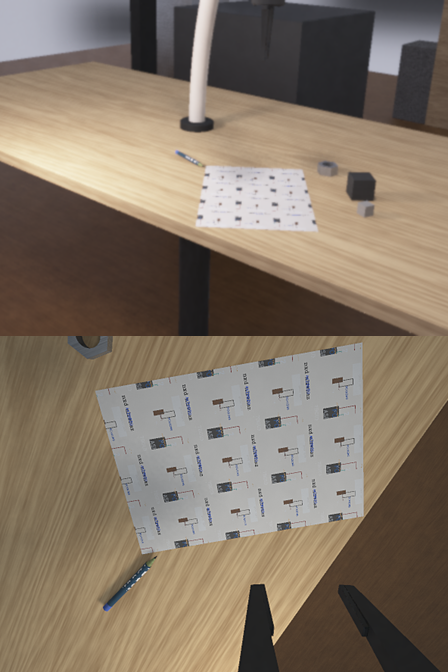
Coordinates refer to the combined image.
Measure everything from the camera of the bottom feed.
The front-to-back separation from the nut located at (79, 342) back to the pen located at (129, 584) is 120 mm.
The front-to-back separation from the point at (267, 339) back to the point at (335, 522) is 87 mm.
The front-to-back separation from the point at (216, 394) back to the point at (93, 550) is 62 mm.
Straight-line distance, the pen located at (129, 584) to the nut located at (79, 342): 296 mm.
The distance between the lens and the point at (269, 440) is 396 mm.
